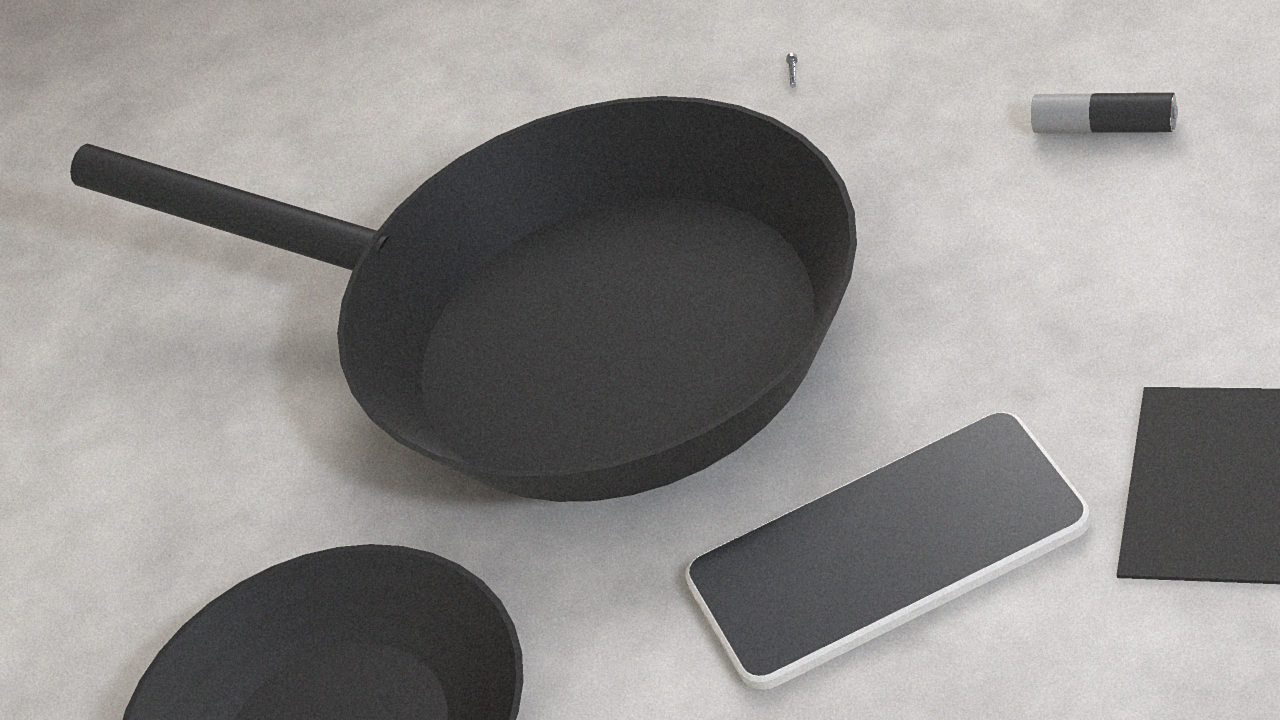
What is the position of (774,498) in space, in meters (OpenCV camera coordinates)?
(0.057, 0.059, 1.056)

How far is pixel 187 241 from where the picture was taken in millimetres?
1276

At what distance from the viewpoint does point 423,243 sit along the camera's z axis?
1184mm

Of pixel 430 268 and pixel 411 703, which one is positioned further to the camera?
pixel 430 268

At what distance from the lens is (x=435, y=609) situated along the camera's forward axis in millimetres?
1040

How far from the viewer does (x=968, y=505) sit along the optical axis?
1016 mm

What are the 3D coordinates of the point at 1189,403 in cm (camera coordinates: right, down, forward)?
(22.8, 1.8, 103.4)

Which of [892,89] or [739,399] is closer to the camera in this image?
[739,399]

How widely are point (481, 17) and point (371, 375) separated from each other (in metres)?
0.299

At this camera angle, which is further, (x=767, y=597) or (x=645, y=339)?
(x=645, y=339)

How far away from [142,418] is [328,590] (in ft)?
0.593

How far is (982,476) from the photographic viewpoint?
102.5cm

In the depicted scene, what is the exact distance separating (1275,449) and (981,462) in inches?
4.65

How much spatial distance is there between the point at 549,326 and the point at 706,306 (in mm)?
75

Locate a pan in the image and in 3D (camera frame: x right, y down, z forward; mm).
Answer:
[571, 289], at (-32, -33, 1173)

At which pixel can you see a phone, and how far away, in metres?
(885, 549), 1.011 metres

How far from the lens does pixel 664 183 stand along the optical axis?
47.26 inches

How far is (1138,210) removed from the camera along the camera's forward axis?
1123 millimetres

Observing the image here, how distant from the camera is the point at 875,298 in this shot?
1.125 metres
